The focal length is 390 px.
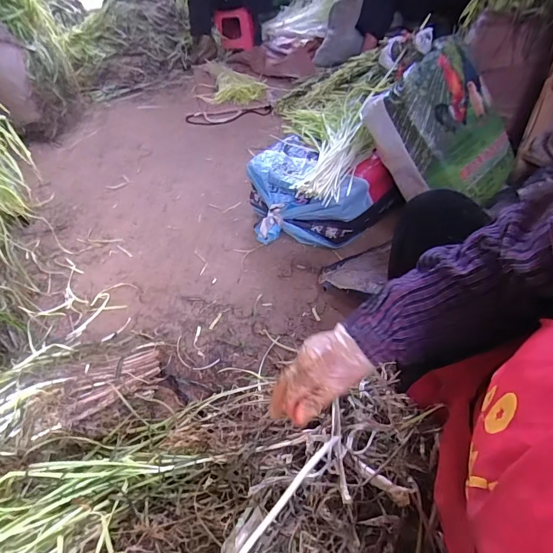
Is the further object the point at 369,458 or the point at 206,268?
the point at 206,268

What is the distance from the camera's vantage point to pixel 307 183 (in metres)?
1.007

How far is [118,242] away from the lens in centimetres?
119.5

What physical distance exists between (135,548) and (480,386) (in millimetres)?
475

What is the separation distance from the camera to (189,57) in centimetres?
242.3

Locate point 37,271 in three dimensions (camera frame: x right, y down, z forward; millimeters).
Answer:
(-679, -12, 1114)

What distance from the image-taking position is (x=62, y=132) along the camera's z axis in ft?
5.775

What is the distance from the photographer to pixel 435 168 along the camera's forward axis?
1.008m

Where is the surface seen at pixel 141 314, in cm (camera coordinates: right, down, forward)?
(-33.4, 9.5, 97.0)

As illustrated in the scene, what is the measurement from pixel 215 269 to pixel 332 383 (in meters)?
0.711

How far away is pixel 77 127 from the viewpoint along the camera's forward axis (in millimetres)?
1778

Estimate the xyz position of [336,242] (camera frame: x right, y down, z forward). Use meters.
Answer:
(0.166, -0.094, 1.107)

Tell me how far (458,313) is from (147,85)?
224.1 centimetres

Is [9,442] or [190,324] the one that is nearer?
[9,442]

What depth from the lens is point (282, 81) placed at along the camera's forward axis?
2270 millimetres

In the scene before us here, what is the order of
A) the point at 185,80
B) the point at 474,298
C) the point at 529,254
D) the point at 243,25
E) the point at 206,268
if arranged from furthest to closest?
the point at 243,25 > the point at 185,80 > the point at 206,268 > the point at 474,298 > the point at 529,254

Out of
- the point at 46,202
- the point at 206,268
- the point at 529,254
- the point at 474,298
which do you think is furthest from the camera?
the point at 46,202

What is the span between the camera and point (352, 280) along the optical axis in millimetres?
1003

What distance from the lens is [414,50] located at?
115.6cm

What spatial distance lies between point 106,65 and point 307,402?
2283 millimetres

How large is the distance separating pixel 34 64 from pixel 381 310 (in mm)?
1883

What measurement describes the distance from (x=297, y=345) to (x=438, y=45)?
3.105ft
